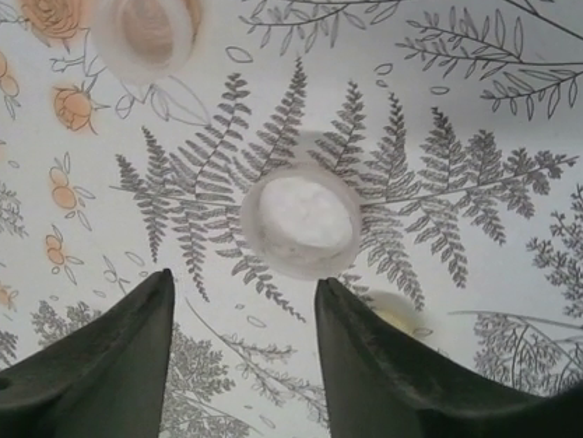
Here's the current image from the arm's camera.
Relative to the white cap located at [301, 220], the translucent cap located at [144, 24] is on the left in the image.
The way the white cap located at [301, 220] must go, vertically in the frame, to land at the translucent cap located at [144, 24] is up.
